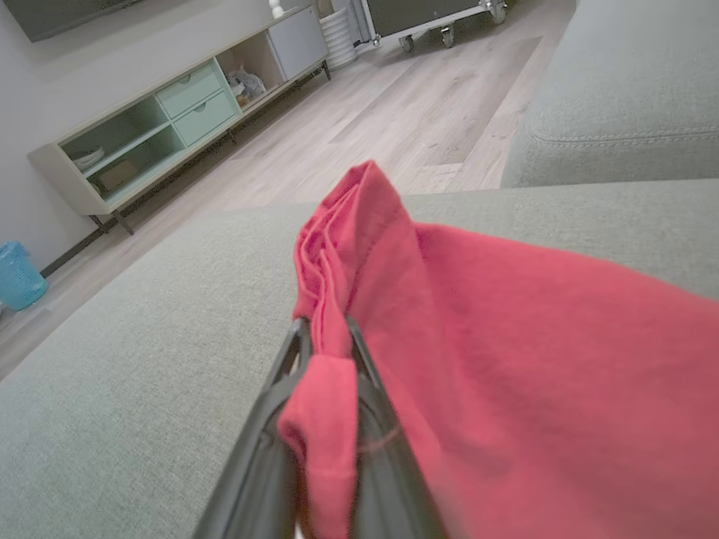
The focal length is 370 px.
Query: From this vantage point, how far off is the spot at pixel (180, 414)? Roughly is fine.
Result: I'd say 0.2 m.
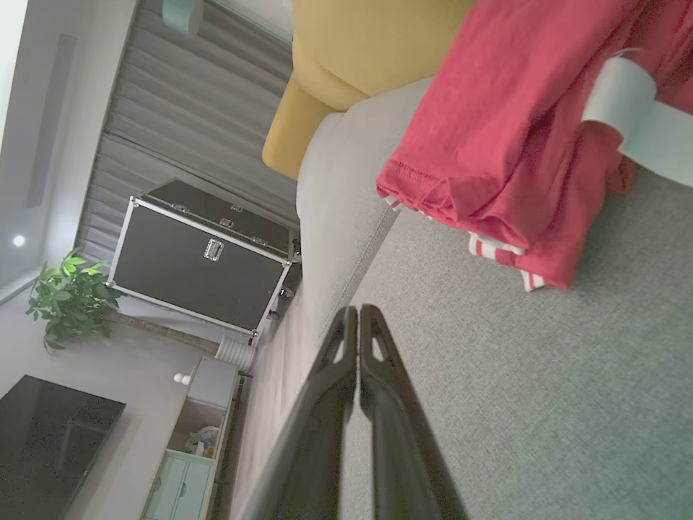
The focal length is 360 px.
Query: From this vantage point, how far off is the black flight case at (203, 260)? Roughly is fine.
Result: I'd say 2.7 m.
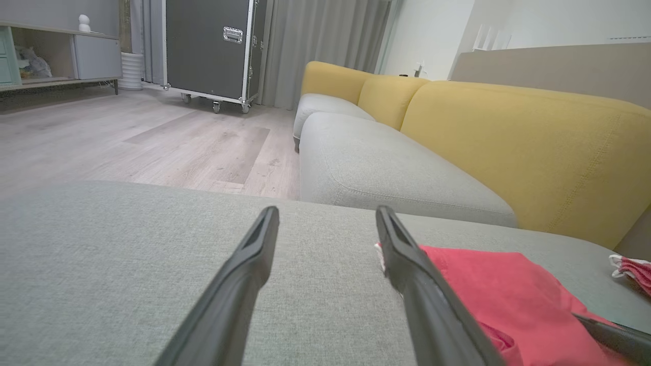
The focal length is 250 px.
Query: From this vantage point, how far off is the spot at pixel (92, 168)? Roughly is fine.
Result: I'd say 1.0 m.
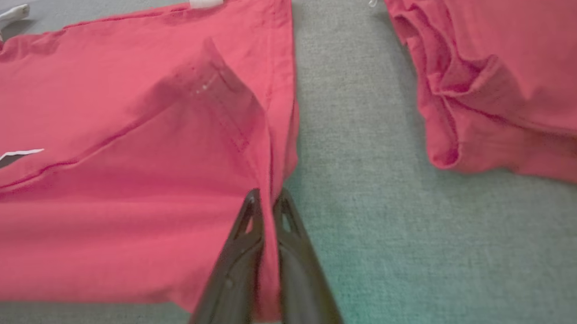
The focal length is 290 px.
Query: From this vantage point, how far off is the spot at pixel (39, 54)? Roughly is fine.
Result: I'd say 0.2 m.
